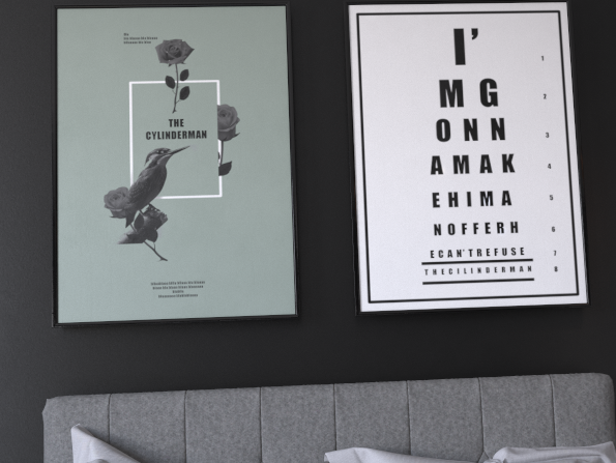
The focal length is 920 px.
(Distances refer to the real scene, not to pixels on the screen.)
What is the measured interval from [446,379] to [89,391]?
45.5 inches

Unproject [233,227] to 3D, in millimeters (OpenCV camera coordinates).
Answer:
(-242, -12, 3056)

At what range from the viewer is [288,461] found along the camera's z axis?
110 inches

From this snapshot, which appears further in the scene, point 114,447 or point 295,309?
point 295,309

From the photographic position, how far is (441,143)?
122 inches

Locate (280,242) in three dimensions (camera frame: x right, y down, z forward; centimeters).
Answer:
(-9, 4, 304)

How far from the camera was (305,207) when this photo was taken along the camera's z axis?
123 inches

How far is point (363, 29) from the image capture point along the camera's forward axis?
3.16 m

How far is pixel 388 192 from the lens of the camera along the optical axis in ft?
10.1

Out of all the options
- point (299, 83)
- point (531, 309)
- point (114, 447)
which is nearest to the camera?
point (114, 447)

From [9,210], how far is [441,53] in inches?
60.3

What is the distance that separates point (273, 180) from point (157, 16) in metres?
0.68

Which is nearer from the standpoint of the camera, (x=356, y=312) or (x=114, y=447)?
(x=114, y=447)

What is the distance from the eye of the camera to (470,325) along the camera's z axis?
303 centimetres

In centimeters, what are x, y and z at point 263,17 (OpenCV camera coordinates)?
(-15, -72, 318)

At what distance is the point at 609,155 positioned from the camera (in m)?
3.12

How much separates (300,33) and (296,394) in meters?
1.24

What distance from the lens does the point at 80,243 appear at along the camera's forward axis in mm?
3059

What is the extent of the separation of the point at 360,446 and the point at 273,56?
1329 mm

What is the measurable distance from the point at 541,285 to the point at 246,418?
1059 millimetres

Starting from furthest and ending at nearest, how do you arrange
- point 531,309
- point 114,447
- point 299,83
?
point 299,83 > point 531,309 > point 114,447

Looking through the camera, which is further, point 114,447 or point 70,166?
point 70,166

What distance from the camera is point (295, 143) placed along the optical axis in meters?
3.15
